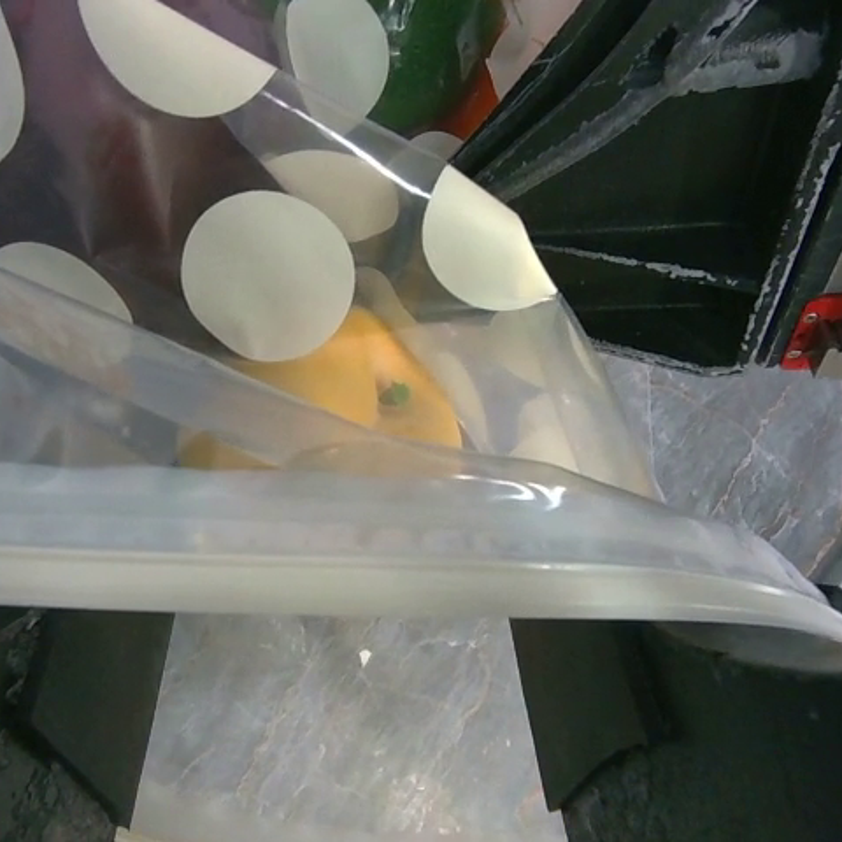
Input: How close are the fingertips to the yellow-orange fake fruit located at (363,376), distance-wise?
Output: That's about 33 mm.
